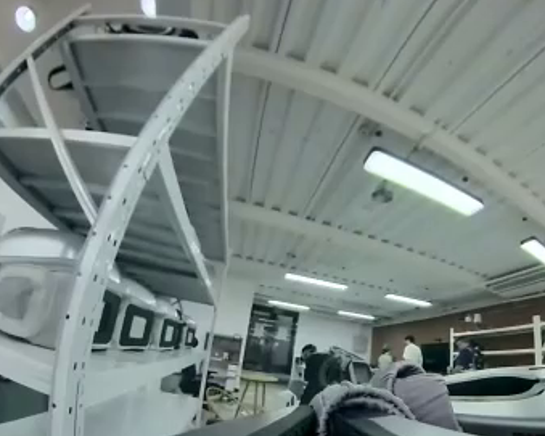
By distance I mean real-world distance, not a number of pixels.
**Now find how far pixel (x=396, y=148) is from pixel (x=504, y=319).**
14 feet.

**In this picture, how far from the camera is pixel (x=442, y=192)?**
6 feet.

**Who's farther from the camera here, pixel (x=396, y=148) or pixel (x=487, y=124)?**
Pixel (x=396, y=148).

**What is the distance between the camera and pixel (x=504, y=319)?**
10 feet.

